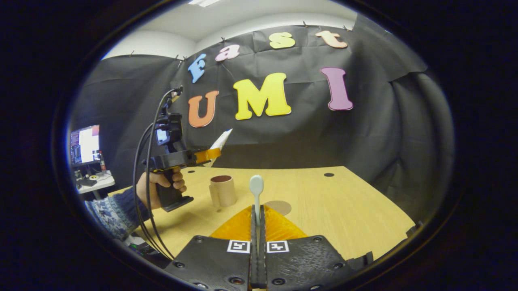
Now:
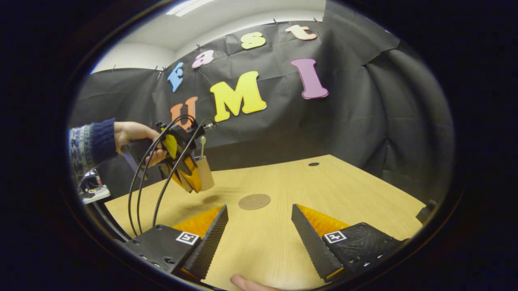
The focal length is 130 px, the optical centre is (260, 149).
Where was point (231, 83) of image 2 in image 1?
[257, 82]
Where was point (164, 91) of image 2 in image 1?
[183, 81]
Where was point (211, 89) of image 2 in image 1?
[234, 86]
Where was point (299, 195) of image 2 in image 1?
[317, 205]
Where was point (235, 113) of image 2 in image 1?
[258, 114]
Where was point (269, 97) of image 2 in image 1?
[294, 102]
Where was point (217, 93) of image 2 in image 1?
[241, 90]
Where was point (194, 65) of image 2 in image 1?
[218, 58]
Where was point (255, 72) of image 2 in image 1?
[283, 75]
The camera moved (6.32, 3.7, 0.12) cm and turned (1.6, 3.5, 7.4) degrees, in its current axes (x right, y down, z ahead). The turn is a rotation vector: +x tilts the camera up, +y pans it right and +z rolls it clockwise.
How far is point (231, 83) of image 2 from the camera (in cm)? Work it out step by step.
Match in image 1: (257, 82)
Lens distortion: too large to triangulate
Estimated depth: about 73.1 cm
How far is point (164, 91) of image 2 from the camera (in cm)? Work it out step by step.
Match in image 1: (183, 81)
Lens distortion: too large to triangulate
Estimated depth: about 91.4 cm
